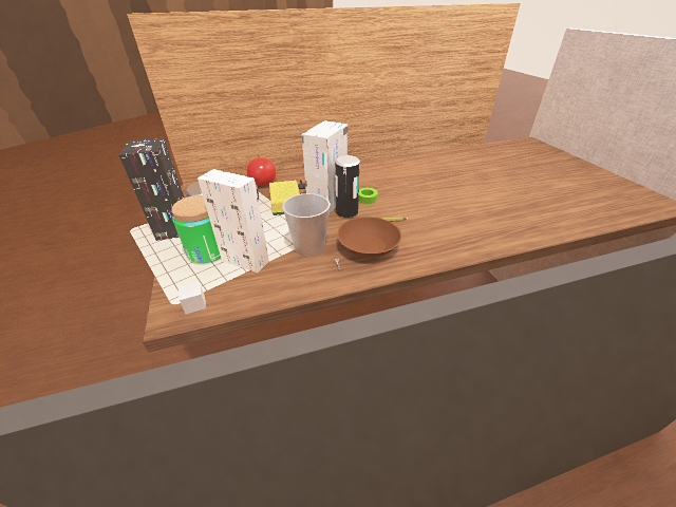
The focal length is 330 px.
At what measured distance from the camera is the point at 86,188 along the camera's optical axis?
226.6 centimetres

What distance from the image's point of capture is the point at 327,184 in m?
0.741

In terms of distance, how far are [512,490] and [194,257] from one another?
937 millimetres

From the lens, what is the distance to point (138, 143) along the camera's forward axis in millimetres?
639

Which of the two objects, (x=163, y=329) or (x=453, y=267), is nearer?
(x=163, y=329)

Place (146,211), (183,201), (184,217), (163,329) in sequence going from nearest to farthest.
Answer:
(163,329) → (184,217) → (183,201) → (146,211)

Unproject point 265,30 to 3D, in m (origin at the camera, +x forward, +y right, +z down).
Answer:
(0.975, -0.212, -0.656)

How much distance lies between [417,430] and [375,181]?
26.52 inches

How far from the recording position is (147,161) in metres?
0.612

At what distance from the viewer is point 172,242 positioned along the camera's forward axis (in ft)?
2.323

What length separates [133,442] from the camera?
23.7 cm

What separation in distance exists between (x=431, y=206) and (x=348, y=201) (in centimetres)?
21.8

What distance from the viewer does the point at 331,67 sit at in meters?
1.087

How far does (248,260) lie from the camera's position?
616mm

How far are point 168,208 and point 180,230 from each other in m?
0.105

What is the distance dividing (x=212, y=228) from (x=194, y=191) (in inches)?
10.24

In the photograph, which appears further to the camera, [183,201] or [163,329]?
[183,201]

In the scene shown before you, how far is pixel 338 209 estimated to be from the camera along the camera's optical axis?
2.515ft

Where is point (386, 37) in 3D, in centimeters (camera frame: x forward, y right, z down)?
(108.4, 15.7, -70.5)

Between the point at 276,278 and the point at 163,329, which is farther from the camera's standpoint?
the point at 276,278

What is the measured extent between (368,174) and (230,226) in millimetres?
499

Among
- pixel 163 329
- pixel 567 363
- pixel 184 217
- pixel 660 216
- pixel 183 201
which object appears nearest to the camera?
pixel 567 363

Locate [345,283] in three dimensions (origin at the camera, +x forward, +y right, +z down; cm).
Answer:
(60.3, 1.4, 5.5)
